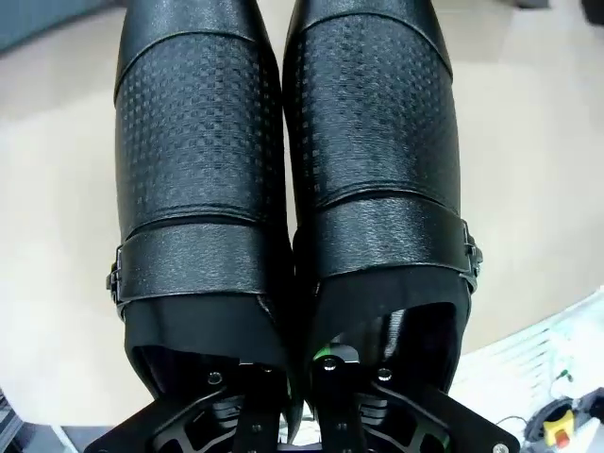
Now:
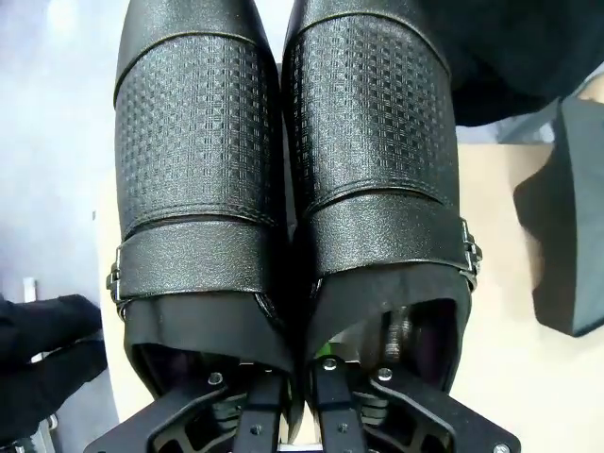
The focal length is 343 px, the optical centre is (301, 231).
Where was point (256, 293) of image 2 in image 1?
moved
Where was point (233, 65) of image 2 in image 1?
moved
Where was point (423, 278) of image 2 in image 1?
moved
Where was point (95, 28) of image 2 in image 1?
out of view
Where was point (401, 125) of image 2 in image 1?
moved
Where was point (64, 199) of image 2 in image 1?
out of view
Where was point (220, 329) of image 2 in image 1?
moved
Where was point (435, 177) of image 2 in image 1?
moved
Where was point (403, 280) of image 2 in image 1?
moved
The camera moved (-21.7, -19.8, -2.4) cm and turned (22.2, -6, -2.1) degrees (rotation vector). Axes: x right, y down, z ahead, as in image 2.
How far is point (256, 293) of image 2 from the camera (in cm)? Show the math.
Match in image 1: it moved, so can't triangulate
Depth by eye ≈ 10.5 cm
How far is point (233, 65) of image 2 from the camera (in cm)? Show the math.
Match in image 1: it moved, so can't triangulate
Depth by eye ≈ 11.8 cm
